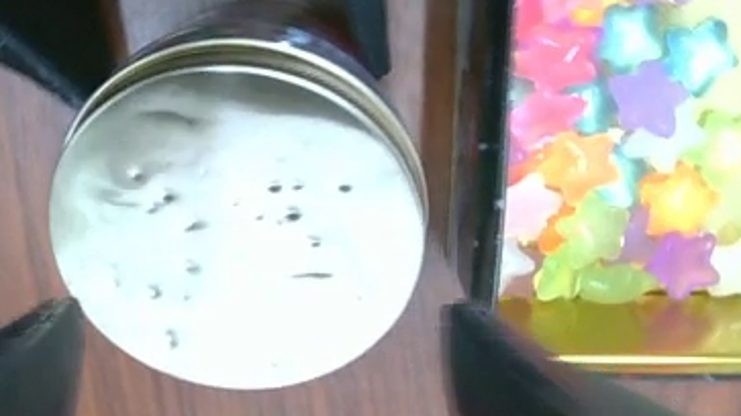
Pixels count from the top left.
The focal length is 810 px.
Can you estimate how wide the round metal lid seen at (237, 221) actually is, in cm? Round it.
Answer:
Approximately 8 centimetres.
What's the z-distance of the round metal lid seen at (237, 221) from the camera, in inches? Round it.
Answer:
Close to 7 inches.
